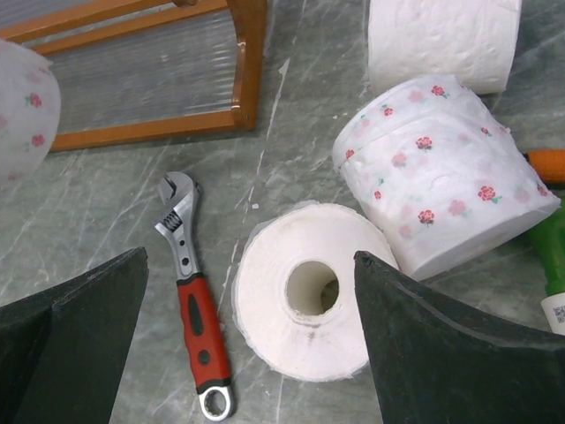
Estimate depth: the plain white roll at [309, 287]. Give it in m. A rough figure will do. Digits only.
0.27
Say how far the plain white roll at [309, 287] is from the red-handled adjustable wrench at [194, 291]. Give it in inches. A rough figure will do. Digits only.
6
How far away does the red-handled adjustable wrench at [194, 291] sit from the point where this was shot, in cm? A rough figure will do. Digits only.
37
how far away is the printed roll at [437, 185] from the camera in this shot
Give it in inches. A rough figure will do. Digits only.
10
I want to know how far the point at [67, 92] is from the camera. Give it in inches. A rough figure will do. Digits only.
22
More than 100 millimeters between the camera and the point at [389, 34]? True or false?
True.
